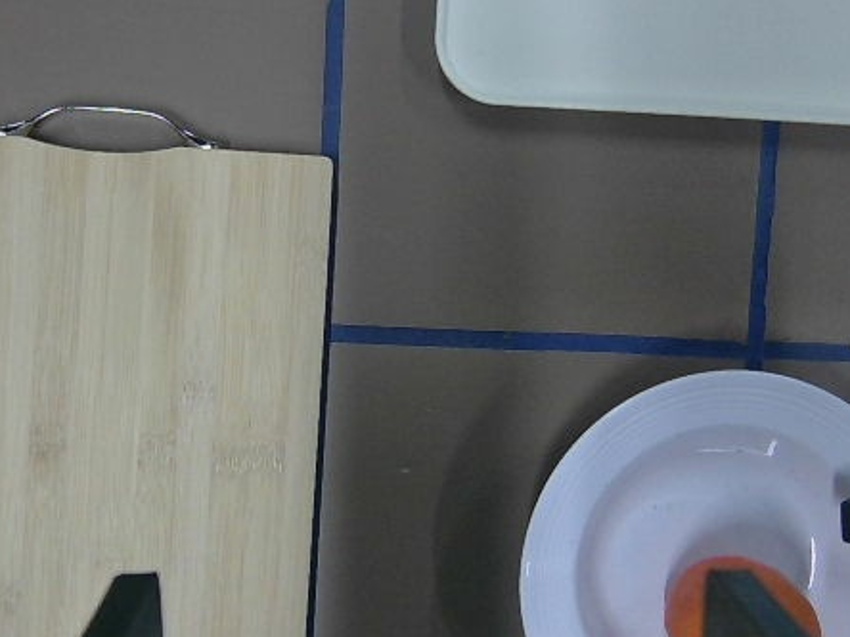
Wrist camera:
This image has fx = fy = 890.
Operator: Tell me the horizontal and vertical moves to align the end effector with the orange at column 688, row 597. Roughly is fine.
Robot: right 162 millimetres, then down 148 millimetres
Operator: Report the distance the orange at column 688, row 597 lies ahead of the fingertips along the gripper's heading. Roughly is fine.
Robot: 298 millimetres
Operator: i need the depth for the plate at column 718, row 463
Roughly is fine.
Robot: 484 millimetres
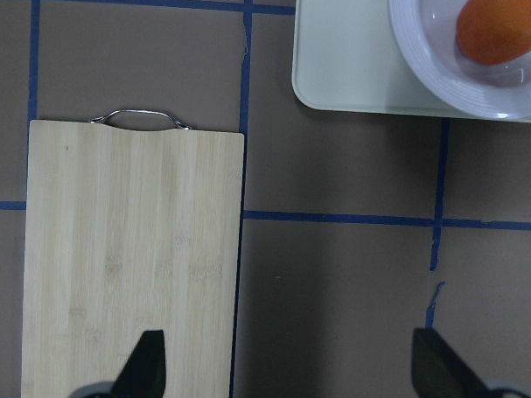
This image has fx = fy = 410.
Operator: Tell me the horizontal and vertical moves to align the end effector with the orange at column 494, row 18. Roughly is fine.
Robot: right 209 millimetres, then up 195 millimetres
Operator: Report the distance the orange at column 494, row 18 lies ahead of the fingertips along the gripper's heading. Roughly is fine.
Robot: 239 millimetres
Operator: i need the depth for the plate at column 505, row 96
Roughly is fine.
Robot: 382 millimetres
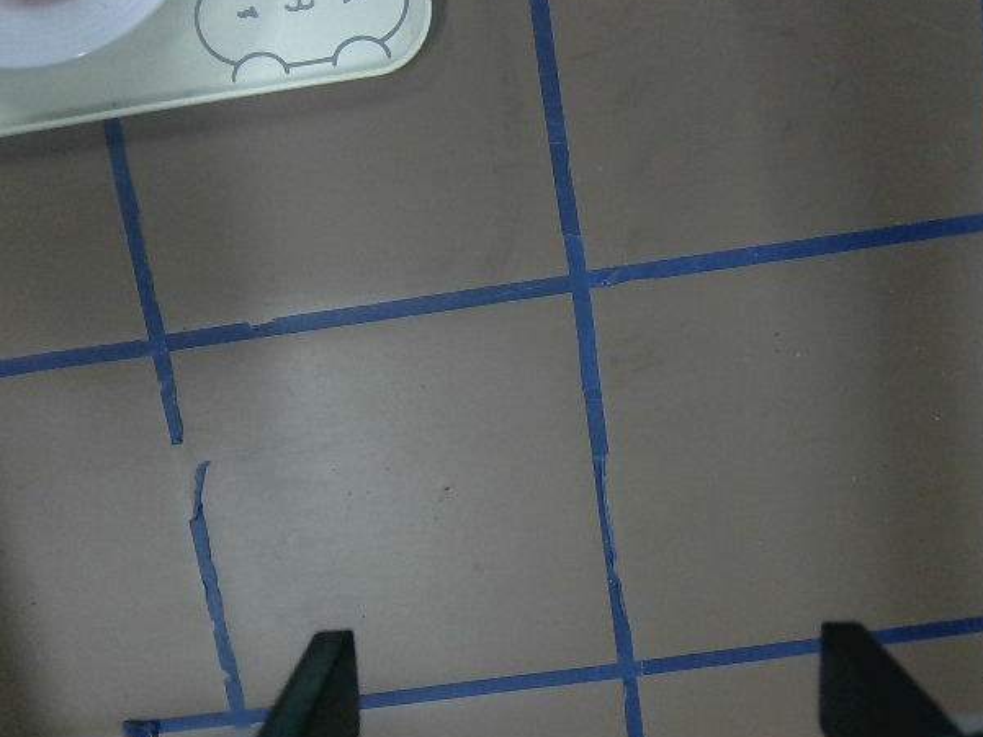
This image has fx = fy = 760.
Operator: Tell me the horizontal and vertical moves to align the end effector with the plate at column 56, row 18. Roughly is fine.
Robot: left 257 millimetres, then up 213 millimetres
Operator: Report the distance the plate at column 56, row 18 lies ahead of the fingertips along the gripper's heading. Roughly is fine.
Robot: 256 millimetres
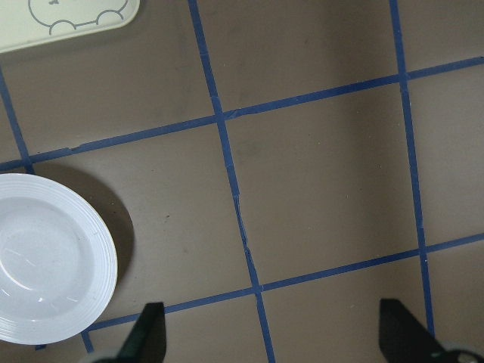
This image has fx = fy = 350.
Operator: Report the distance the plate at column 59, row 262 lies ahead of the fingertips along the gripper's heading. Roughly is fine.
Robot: 288 millimetres
